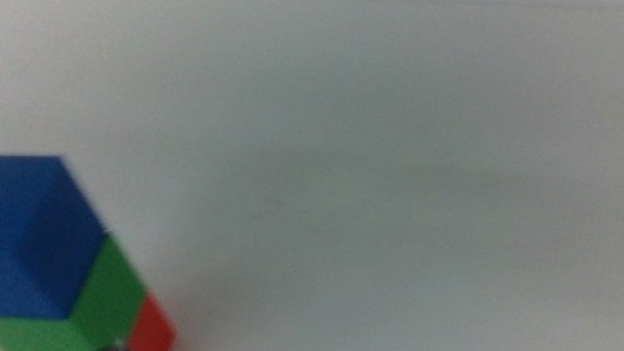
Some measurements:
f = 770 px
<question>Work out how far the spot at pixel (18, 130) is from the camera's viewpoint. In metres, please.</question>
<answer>Close to 0.58 metres.</answer>
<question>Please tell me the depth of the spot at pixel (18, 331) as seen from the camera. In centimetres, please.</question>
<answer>35 centimetres from the camera.</answer>
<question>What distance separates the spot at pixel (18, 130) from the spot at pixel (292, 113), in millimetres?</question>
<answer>About 207 millimetres.</answer>
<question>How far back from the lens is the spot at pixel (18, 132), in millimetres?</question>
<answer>Roughly 582 millimetres.</answer>
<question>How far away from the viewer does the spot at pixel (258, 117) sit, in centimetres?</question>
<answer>It's roughly 55 centimetres from the lens.</answer>
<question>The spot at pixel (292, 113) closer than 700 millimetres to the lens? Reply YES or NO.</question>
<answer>YES</answer>
